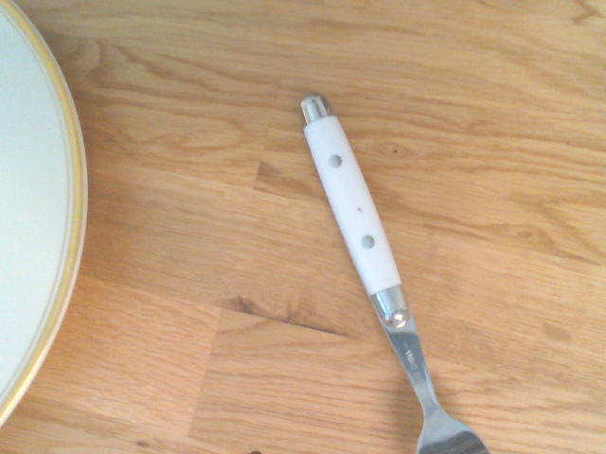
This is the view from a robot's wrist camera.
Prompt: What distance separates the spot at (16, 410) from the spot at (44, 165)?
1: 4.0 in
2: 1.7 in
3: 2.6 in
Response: 1

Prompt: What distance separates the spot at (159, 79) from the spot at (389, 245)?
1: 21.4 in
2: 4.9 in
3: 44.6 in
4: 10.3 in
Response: 2

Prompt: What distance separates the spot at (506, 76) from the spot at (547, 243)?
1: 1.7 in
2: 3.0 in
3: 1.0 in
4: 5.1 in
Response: 2

